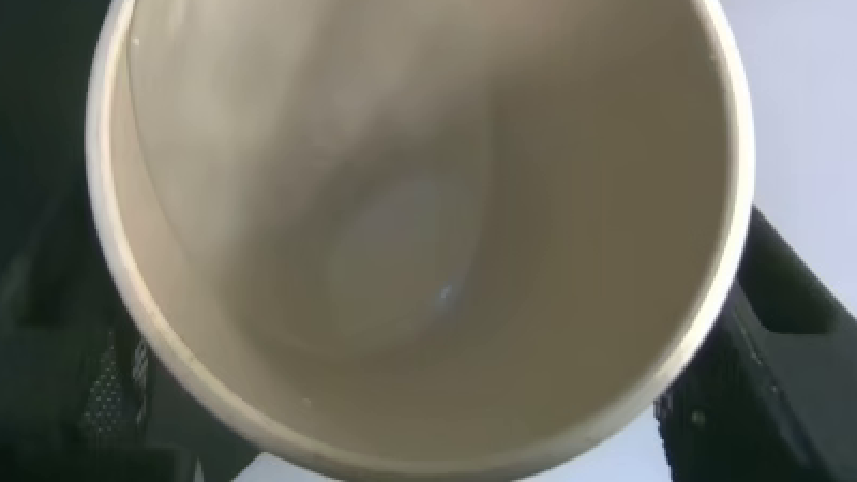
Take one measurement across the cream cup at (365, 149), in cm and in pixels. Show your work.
True span ≈ 7.1 cm
Edge pixels: (88, 149), (753, 149)
Apparent span = 753 − 88 = 665 px
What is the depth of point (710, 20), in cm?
7.9
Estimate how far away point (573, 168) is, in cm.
10.5
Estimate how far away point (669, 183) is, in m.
0.086
